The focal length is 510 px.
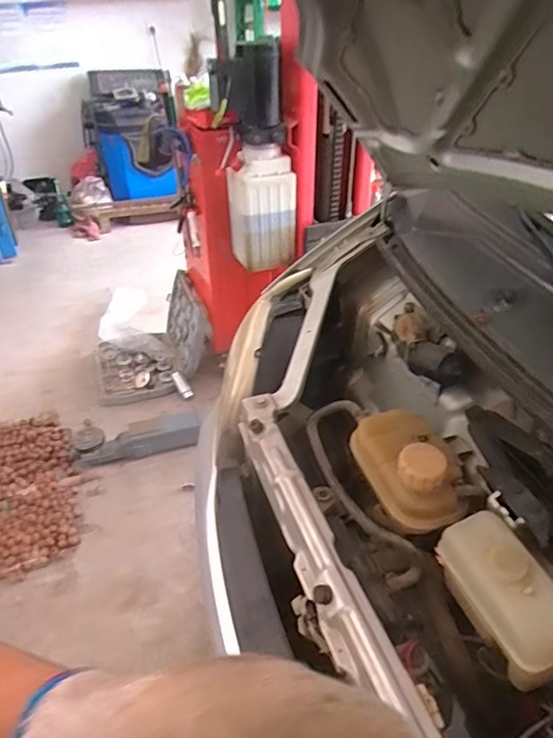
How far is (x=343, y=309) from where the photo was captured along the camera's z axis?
1210 mm

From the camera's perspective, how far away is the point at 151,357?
93.53 inches

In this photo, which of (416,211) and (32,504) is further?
(32,504)

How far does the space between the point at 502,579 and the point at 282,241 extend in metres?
1.476

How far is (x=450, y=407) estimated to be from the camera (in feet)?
2.801

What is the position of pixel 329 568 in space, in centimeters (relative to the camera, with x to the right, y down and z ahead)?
(6.8, 25.5, 64.9)

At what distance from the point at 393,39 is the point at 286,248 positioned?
1.192m

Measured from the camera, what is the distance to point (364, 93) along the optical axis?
2.843ft

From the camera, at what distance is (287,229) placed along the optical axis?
1825 mm

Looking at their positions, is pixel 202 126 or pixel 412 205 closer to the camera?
pixel 412 205

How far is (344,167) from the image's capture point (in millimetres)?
1787

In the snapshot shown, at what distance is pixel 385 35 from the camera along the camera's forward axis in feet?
2.265

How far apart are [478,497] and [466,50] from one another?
1.820ft

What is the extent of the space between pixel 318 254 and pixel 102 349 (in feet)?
5.566

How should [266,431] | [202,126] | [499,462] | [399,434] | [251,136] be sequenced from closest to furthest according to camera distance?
[499,462] < [399,434] < [266,431] < [251,136] < [202,126]

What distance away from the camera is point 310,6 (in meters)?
0.695

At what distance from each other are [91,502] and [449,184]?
1.574 meters

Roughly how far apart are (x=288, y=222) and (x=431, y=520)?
135.1cm

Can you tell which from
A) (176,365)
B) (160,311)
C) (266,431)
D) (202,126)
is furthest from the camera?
(160,311)

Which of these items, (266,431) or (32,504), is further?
(32,504)

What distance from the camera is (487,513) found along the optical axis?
0.633 m

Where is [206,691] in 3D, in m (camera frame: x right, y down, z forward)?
(-0.024, 0.111, 0.174)

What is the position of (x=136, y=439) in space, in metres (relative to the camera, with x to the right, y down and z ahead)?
(-0.546, 0.273, 1.970)
